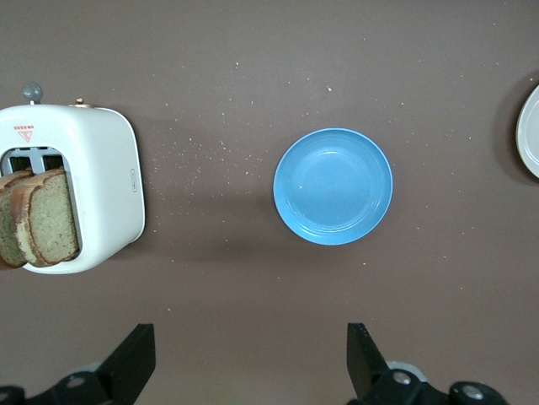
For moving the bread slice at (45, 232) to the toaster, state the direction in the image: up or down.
up
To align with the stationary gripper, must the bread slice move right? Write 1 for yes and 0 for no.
1
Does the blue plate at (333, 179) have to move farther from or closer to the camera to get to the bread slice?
closer
